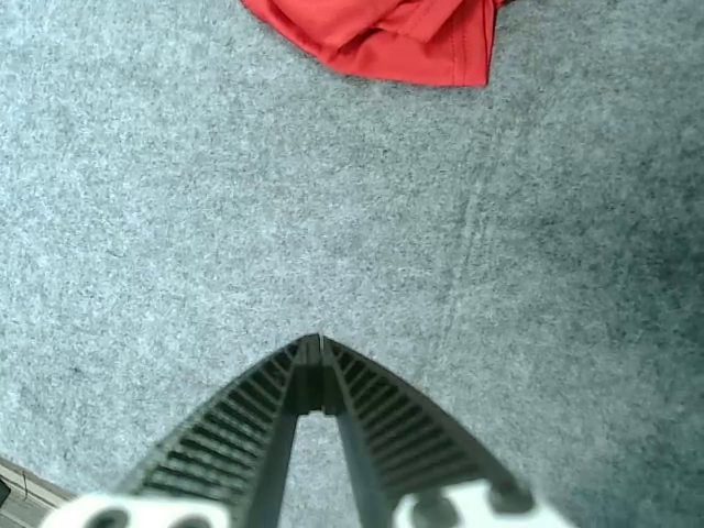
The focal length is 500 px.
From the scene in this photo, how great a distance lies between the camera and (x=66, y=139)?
1.110 ft

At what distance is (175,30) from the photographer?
1.048 feet

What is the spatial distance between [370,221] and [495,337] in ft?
0.30

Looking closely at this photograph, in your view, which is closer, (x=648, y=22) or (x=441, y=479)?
(x=441, y=479)

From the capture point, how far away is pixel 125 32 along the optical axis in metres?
0.33

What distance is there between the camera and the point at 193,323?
0.30 metres

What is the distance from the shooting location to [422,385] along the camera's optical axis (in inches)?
10.50

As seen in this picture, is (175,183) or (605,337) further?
(175,183)

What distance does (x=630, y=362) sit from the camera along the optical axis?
0.24m

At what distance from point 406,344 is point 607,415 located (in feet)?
0.34

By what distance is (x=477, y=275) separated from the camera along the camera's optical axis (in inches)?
10.31

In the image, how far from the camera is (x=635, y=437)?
9.38 inches

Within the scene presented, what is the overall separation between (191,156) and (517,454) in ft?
0.83

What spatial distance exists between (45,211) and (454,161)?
274 millimetres

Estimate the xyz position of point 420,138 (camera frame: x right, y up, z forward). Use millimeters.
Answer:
(39, 70, 274)

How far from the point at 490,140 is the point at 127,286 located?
23.8cm

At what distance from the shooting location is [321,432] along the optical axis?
28.0 cm

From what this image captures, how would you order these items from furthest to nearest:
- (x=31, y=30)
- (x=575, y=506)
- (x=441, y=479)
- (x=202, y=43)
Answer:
(x=31, y=30) > (x=202, y=43) > (x=575, y=506) > (x=441, y=479)

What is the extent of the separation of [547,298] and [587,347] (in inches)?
1.18

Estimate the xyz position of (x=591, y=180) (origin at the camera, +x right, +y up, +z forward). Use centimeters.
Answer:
(12.2, 4.2, 25.1)

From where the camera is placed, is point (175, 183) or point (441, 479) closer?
point (441, 479)

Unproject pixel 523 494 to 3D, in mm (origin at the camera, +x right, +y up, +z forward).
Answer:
(27, -36, 78)

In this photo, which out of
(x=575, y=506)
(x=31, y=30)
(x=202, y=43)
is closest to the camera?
(x=575, y=506)
